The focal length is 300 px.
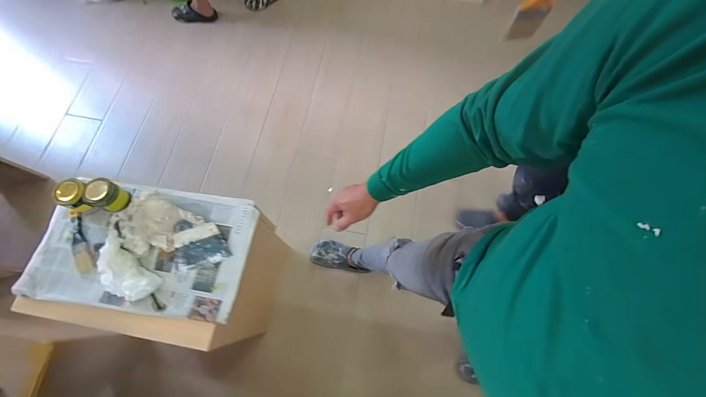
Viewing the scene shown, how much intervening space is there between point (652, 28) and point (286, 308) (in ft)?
4.120

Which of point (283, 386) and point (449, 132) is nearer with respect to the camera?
point (449, 132)

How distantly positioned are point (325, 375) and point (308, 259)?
442 millimetres

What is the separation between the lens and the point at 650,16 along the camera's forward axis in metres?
0.162

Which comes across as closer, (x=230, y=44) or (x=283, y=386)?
(x=283, y=386)

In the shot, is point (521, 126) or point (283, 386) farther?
point (283, 386)

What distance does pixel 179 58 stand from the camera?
1.812 meters

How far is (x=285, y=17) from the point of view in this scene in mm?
1883

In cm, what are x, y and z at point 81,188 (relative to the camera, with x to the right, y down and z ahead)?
(-69.1, -2.6, 77.3)

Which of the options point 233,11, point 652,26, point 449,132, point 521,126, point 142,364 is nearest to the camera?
point 652,26

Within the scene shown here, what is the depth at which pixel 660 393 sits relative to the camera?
0.179m

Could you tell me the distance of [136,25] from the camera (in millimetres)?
1791

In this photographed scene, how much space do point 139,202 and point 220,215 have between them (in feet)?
0.659

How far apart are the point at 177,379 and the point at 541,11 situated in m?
1.650

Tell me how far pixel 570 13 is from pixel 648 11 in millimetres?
842

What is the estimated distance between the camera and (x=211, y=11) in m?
1.751

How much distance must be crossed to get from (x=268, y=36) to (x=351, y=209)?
5.740 feet

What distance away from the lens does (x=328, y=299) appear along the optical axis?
4.110 ft

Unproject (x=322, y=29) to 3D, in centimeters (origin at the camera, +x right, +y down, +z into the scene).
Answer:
(-19.6, -110.0, 197.5)

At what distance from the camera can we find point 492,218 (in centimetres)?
137.3

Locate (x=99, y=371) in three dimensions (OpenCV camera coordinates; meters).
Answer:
(-0.853, 0.582, 1.020)

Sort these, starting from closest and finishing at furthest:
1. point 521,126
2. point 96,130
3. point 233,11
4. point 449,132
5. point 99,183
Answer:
point 521,126 → point 449,132 → point 99,183 → point 96,130 → point 233,11

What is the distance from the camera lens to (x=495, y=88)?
35.3 cm
